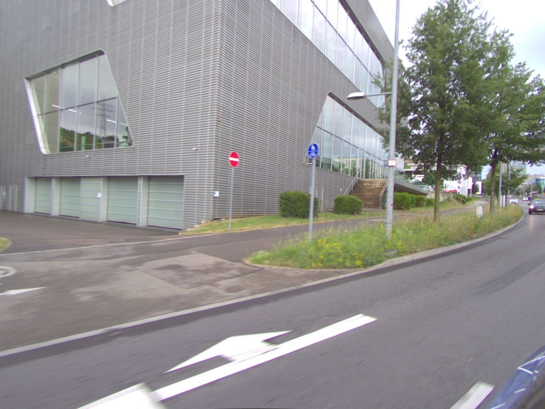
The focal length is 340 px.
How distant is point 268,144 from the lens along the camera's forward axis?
21.1 metres

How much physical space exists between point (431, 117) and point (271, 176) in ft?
35.9

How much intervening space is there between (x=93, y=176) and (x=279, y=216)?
534 inches

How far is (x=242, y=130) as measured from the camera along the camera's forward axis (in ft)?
61.5

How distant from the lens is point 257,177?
794 inches

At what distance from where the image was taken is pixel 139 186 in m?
20.2

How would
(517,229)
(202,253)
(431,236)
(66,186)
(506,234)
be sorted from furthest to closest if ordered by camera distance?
(66,186)
(517,229)
(506,234)
(431,236)
(202,253)

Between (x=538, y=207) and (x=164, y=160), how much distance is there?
42557mm

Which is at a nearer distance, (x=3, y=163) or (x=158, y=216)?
(x=158, y=216)

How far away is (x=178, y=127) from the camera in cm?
1817

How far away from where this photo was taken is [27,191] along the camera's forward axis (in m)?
27.8

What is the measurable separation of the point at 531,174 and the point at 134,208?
58992 millimetres

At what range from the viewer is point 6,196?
29745 mm

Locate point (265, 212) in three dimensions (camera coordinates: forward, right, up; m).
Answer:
(21.10, -0.43, -0.50)

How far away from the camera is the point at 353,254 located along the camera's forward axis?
27.5 ft

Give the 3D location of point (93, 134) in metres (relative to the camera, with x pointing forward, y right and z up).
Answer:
(22.73, -12.36, 4.62)

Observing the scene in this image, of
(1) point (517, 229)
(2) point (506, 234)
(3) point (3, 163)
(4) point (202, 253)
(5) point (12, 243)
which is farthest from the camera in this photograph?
(3) point (3, 163)

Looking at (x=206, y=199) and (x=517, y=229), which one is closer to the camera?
(x=206, y=199)

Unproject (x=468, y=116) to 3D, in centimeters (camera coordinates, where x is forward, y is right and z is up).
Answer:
(1373, 775, 336)

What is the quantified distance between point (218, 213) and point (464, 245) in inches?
424

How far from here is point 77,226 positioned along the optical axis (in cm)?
1734

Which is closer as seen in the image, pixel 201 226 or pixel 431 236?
pixel 431 236

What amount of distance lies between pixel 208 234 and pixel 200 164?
6785 millimetres
